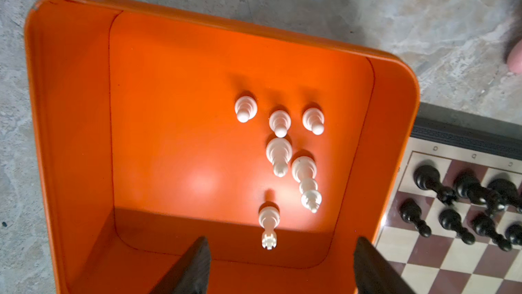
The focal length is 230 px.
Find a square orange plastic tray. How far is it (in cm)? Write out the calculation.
Position in the image: (62, 123)
Opposite edges: (37, 153), (403, 153)
Size in the image = 403 − 37 = 366 px
Physical size ≈ 18.2 cm
Depth = focal length × physical size / size in the image = 230 × 18.2 / 366 = 11.4 cm
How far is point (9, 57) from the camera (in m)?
0.155
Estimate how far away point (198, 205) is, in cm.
18.7
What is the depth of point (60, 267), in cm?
13.5
